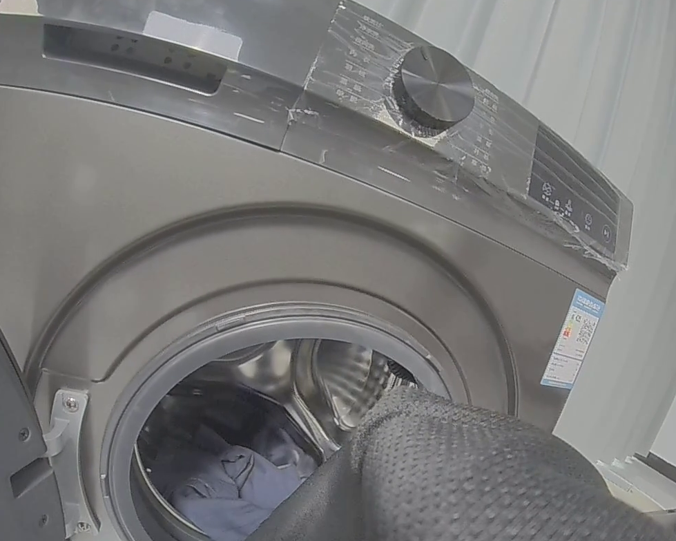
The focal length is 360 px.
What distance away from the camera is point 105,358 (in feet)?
0.732

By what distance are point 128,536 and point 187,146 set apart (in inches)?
11.77

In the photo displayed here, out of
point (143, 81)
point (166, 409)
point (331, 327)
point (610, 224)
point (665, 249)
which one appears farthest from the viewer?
point (665, 249)

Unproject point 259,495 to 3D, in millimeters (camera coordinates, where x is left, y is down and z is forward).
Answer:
(129, 321, 465)

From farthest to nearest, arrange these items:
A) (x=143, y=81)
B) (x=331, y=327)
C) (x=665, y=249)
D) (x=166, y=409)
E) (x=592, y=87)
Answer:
(x=665, y=249) > (x=592, y=87) > (x=166, y=409) > (x=331, y=327) > (x=143, y=81)

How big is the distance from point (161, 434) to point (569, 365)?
60.8cm

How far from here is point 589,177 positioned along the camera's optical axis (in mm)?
305

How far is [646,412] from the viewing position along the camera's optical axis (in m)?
1.453

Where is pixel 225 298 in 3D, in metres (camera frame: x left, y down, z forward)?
(0.075, 0.017, 0.241)

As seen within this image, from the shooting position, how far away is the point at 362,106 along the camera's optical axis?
226mm

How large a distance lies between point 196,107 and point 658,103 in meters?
1.720

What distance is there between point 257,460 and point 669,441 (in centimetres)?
253.5

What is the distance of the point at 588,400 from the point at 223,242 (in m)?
1.601

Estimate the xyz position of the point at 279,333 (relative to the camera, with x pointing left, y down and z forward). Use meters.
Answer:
(0.041, 0.042, 0.247)

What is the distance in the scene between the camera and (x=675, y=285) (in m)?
1.313

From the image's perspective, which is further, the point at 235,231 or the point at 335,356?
the point at 335,356

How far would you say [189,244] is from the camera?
0.227m

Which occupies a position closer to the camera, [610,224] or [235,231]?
[235,231]

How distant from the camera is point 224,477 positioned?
44.3 centimetres

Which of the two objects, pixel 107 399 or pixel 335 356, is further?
pixel 335 356

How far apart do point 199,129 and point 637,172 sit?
1.507 m

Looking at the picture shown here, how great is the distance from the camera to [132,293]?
0.223 m

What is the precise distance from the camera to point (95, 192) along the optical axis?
0.666 feet
